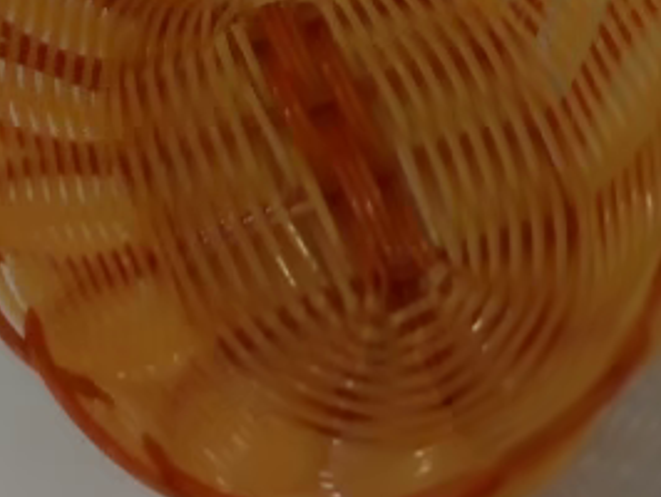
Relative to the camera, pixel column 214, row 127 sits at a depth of 299 mm.
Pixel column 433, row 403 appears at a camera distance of 258 mm.
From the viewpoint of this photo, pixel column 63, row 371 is 245 mm away.
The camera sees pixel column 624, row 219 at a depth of 261 mm.
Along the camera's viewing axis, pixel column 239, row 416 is 260 mm out.
